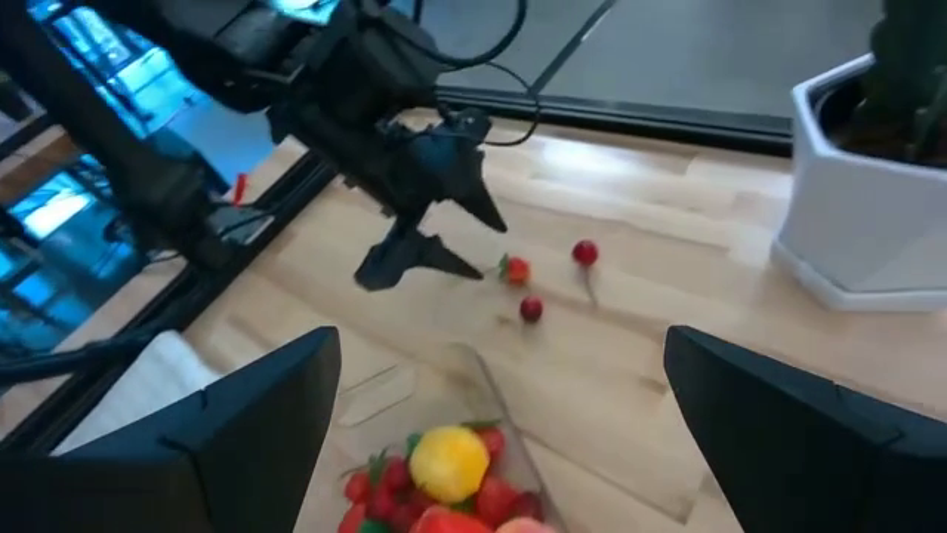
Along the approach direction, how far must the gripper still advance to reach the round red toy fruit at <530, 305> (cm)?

~29.8 cm

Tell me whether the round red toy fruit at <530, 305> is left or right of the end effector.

Right

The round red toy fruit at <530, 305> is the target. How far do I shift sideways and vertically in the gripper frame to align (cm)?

4.2 cm right / 13.3 cm down

